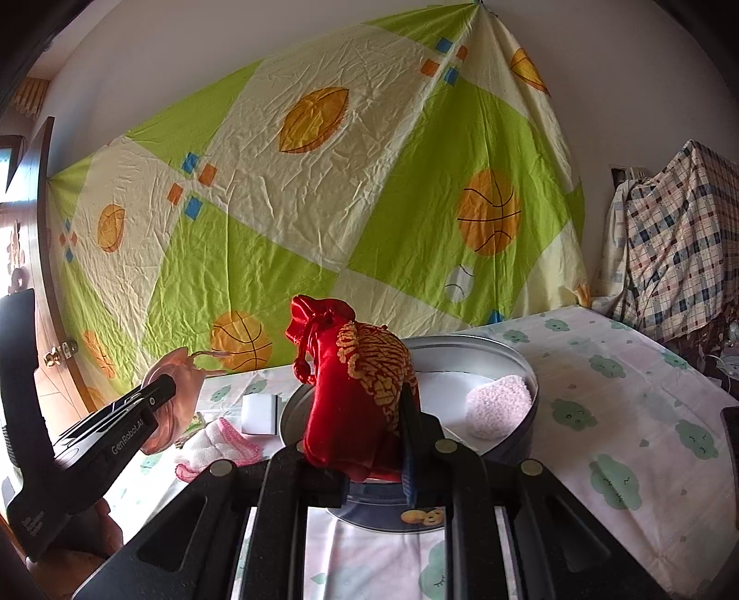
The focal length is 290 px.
the pink pouch at pixel 173,406 depth estimate	17.2 centimeters
the red satin drawstring pouch at pixel 355,369 depth estimate	9.0 centimeters
the fluffy pink puff at pixel 496,406 depth estimate	25.7 centimeters
the spot at pixel 266,251 depth estimate	48.5 centimeters
the white block at pixel 258,413 depth estimate	35.0 centimeters
the spot at pixel 268,147 depth estimate	42.8 centimeters
depth to the spot at pixel 523,239	48.5 centimeters
the spot at pixel 275,340 depth from viewpoint	55.6 centimeters
